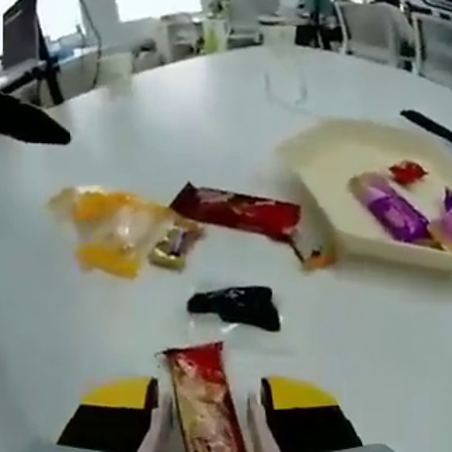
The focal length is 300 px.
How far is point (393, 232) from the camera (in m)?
0.188
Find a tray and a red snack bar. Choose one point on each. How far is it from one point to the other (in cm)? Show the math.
Tray: pixel (334, 152), depth ≈ 27.6 cm
Red snack bar: pixel (268, 216), depth ≈ 21.2 cm
Difference across the image ≈ 11.3 cm
Depth difference = 27.6 - 21.2 = 6.4 cm
Distance = sqrt(difference across the image^2 + depth difference^2) = sqrt(11.3^2 + 6.4^2) = 13.0 cm
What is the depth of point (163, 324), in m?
0.169
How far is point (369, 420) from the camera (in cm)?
11.3
